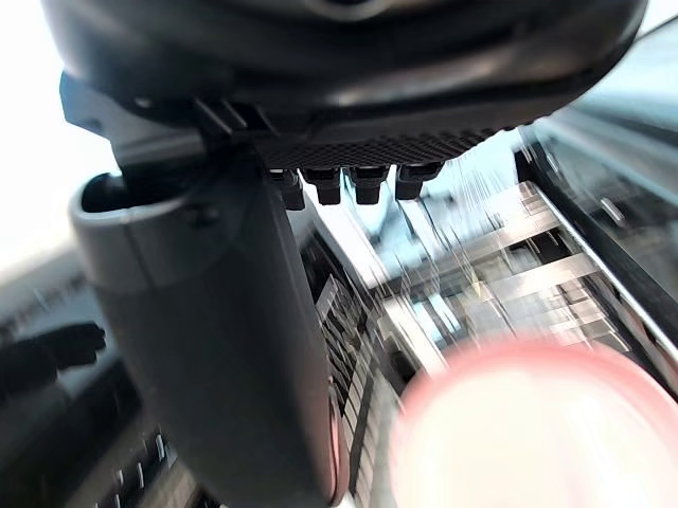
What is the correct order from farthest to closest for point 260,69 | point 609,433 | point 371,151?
point 609,433
point 371,151
point 260,69

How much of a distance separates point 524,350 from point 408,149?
25.2 cm

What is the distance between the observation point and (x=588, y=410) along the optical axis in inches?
8.55

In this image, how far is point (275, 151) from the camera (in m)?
0.06

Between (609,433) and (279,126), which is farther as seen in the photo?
(609,433)

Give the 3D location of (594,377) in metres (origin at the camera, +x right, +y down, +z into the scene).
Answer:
(0.176, 0.084, 0.226)

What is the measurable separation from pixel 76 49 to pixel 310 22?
0.03 meters

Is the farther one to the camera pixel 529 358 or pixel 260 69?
pixel 529 358

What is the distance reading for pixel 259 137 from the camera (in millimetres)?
56

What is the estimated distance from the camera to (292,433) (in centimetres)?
6.6

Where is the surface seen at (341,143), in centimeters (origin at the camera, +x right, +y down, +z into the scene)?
(-0.1, -2.2, 6.2)

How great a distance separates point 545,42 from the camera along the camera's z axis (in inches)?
1.72

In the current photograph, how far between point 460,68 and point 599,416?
0.26 m

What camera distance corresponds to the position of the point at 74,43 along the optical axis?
0.131ft

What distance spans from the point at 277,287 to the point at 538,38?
0.182ft

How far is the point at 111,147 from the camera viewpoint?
48 mm

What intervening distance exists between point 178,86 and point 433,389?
282mm

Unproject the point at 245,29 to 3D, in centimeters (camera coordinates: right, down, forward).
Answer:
(-1.3, -2.9, 4.0)

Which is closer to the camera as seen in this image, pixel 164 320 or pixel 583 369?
pixel 164 320

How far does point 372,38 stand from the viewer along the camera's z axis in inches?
1.65

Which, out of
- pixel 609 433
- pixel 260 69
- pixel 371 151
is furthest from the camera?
pixel 609 433

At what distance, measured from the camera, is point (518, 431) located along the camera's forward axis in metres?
0.23
